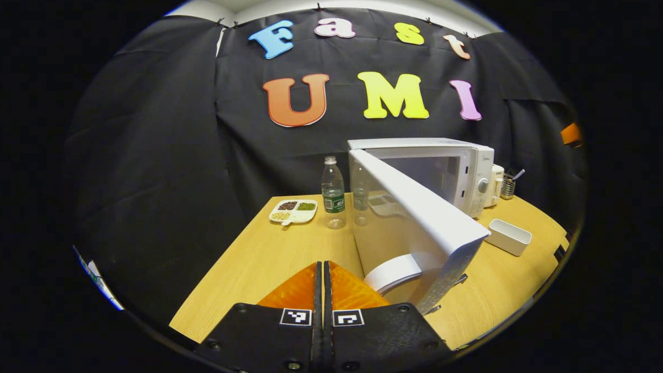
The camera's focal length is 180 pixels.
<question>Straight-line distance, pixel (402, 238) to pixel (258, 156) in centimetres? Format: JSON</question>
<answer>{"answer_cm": 75.1}</answer>
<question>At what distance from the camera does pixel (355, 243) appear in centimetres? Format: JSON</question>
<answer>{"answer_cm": 41.3}</answer>
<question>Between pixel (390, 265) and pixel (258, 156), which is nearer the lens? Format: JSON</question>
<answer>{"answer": "pixel (390, 265)"}</answer>
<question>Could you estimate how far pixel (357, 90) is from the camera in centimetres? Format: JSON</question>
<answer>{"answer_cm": 71.9}</answer>
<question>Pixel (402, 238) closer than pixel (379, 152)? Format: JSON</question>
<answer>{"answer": true}</answer>
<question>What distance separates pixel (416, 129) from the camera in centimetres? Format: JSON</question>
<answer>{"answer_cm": 78.0}</answer>
